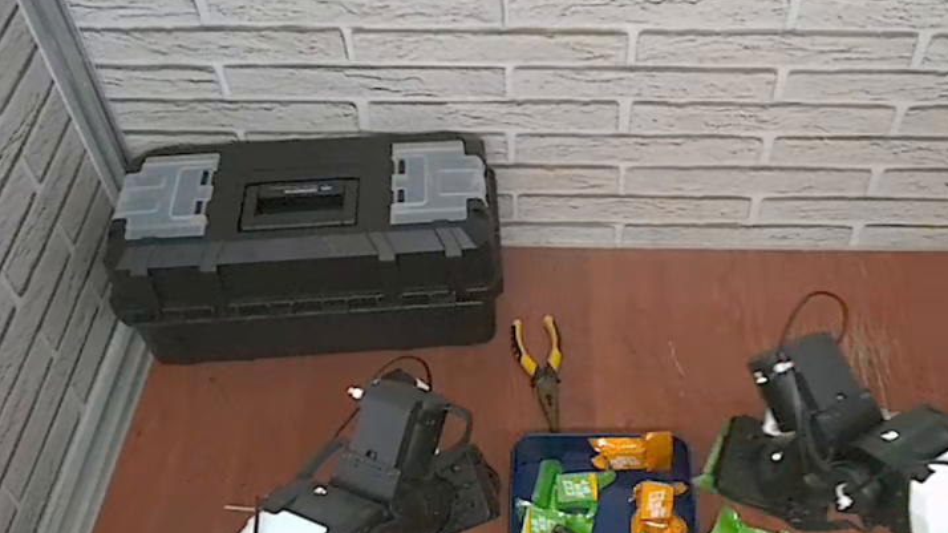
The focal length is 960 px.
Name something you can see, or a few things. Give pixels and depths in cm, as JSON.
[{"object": "yellow handled needle-nose pliers", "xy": [546, 378], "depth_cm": 110.3}, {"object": "black toolbox grey latches", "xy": [218, 247], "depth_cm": 98.8}]
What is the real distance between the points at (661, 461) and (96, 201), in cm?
72.6
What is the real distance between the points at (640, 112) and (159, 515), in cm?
68.8
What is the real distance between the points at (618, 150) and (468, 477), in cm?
51.9
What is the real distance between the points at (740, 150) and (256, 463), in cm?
66.3
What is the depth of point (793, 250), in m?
1.25
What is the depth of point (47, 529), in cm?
103.6
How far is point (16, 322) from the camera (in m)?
0.96
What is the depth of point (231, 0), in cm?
100.4
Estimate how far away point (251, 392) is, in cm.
109.2
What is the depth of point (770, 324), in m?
1.16
